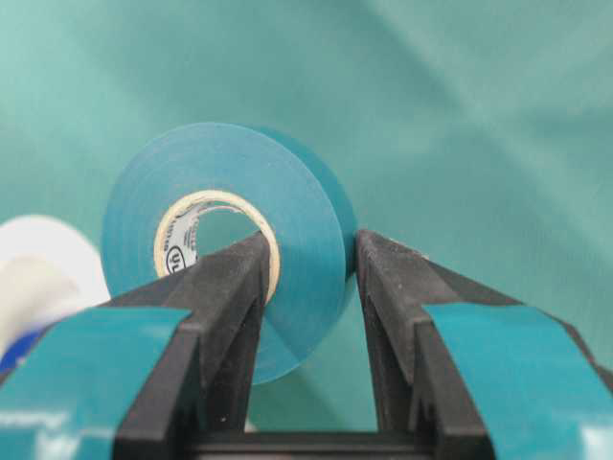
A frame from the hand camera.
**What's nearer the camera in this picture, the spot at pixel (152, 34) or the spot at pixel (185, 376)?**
The spot at pixel (185, 376)

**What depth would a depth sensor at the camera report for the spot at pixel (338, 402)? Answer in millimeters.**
246 mm

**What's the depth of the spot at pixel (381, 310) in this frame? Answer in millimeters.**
119 mm

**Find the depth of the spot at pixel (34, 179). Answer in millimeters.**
271 mm

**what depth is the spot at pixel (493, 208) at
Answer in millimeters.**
216 mm

